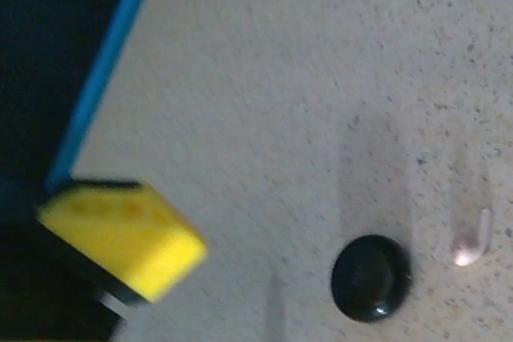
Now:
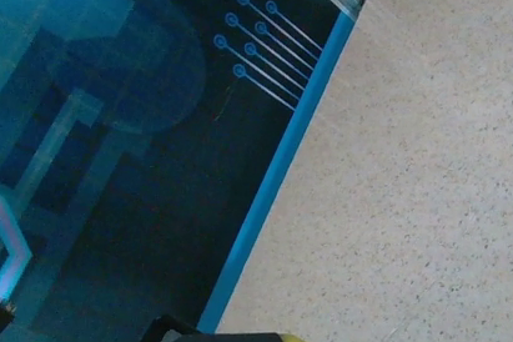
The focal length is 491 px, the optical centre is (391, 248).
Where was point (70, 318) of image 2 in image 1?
out of view
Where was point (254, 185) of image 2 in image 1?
[101, 34]
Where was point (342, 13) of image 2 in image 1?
out of view
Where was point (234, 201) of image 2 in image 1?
[76, 53]
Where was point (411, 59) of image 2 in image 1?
out of view
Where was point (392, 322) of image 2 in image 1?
[220, 211]
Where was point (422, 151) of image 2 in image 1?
[266, 22]
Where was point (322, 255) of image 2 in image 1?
[163, 129]
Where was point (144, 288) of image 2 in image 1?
out of view
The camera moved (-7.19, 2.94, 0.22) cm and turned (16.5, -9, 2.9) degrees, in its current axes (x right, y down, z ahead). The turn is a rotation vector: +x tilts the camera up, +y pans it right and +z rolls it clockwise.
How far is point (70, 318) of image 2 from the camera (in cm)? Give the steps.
Same point in image 1: out of view, so can't triangulate
Depth by eye ≈ 56.8 cm
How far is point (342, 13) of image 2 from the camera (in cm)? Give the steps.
Same point in image 1: out of view, so can't triangulate
Depth by eye ≈ 78.7 cm
